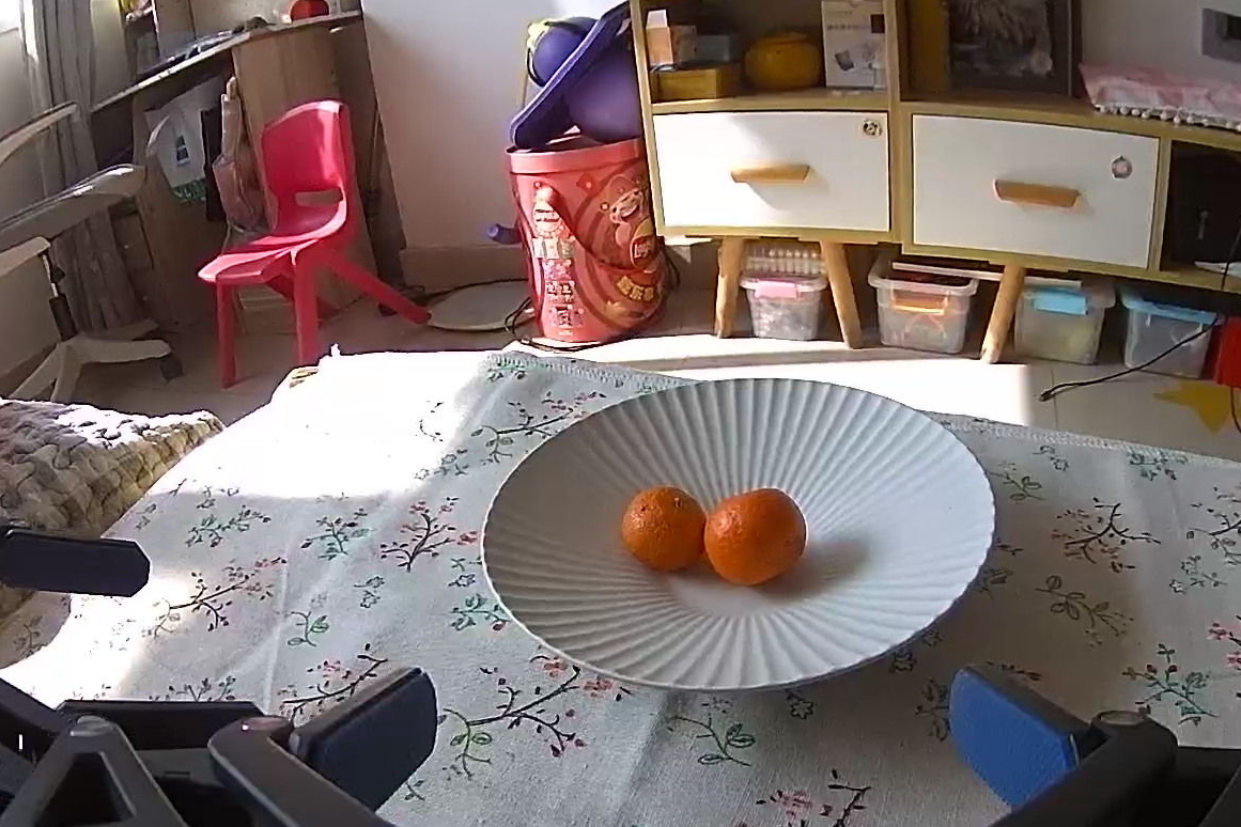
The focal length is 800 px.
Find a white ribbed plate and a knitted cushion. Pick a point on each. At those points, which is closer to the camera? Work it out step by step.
White ribbed plate: pixel (869, 445), depth ~ 36.7 cm
Knitted cushion: pixel (58, 455), depth ~ 41.4 cm
Depths: 36.7 < 41.4
Closer: white ribbed plate
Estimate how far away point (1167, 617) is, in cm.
29.7
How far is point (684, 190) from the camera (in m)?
1.175
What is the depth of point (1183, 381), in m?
1.087
